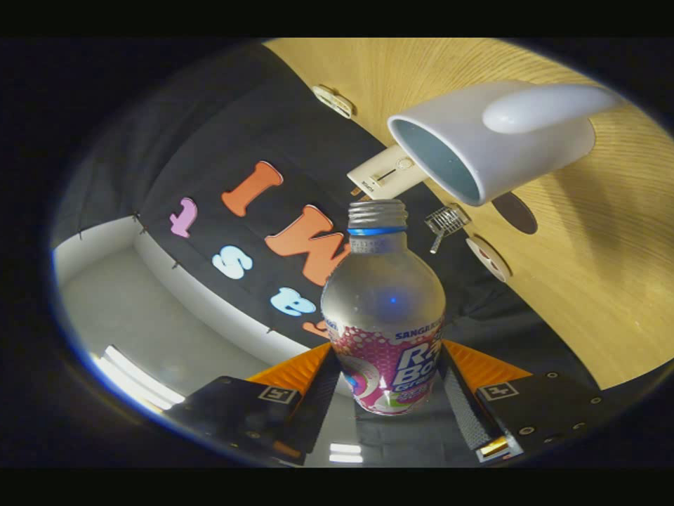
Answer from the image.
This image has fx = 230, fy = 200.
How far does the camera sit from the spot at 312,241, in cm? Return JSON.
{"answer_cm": 101.0}

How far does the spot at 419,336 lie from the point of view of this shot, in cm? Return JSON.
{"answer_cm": 9.5}

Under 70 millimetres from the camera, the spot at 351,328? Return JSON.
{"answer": false}

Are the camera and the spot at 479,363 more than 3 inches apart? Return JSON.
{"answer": true}

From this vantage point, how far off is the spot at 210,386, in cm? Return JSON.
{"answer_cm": 7.5}

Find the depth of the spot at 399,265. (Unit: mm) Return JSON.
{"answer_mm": 100}

